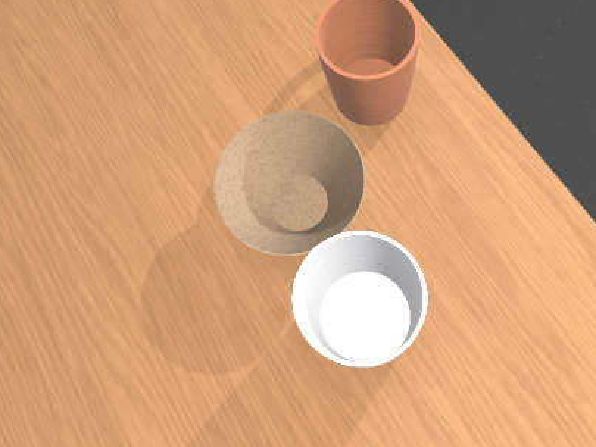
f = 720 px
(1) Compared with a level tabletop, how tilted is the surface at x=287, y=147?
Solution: 60 deg.
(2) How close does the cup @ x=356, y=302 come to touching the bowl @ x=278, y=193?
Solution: 0.2 inches.
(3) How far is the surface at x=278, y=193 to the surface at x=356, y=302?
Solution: 4.0 inches.
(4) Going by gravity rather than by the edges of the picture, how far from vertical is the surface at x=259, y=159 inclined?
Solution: 29 deg.
